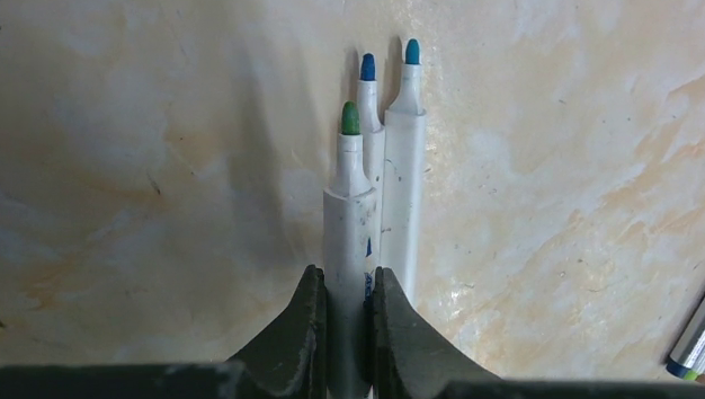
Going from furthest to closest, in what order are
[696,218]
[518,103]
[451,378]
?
[696,218] → [518,103] → [451,378]

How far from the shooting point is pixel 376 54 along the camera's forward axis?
0.455ft

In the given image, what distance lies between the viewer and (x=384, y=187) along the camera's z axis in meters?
0.14

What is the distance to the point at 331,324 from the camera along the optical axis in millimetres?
120

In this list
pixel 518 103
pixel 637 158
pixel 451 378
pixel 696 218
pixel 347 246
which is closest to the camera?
pixel 451 378

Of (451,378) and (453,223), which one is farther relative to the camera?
(453,223)

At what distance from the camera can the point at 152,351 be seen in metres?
0.15

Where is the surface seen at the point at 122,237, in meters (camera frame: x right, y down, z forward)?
(-0.063, 0.010, 0.133)

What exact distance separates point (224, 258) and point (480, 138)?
90 millimetres

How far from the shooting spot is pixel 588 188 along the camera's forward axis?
7.30 inches

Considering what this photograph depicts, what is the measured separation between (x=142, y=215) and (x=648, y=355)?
246 mm

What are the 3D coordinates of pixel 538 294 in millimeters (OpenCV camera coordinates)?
(77, 39, 198)

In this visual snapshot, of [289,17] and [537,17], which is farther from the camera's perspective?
[537,17]

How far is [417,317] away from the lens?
0.10 metres

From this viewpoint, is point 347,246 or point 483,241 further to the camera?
point 483,241

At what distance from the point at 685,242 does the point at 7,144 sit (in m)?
0.26

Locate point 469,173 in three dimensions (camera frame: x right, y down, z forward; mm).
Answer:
(39, -9, 164)

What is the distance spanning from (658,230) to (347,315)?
6.38 inches

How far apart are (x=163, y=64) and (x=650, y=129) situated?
173 millimetres

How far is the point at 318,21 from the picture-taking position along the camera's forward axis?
0.13 metres

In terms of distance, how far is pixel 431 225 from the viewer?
16.7 centimetres

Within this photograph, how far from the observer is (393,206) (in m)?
0.15

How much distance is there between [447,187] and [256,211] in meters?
0.06
